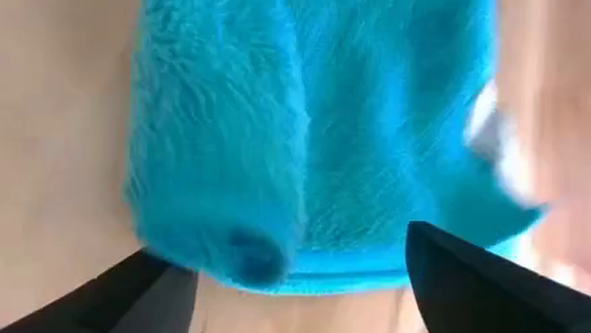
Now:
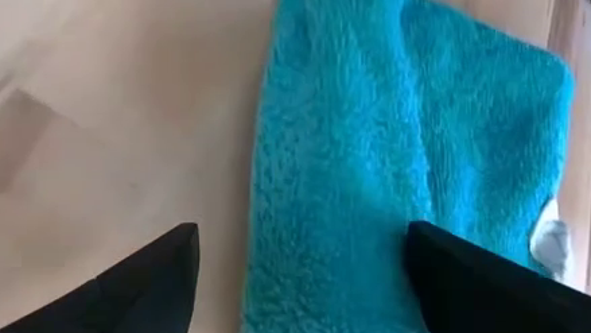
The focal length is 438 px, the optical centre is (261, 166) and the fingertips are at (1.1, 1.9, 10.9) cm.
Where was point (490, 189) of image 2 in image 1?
[420, 89]
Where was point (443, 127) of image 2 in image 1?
[361, 35]
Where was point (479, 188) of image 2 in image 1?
[408, 89]
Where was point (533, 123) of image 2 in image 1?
[456, 15]
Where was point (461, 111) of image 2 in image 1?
[379, 15]
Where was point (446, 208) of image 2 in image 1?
[371, 115]
